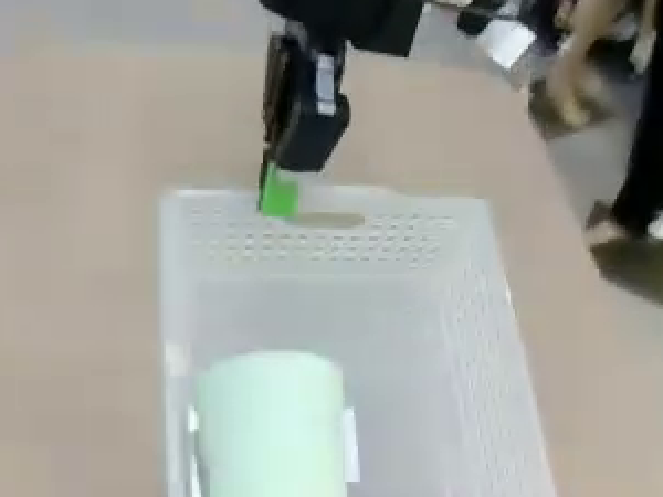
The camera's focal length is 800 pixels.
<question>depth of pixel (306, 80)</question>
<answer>16.2 inches.</answer>
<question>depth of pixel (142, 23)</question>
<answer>96.5 inches.</answer>
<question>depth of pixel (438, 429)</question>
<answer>21.3 inches.</answer>
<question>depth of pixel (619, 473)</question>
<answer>21.1 inches.</answer>
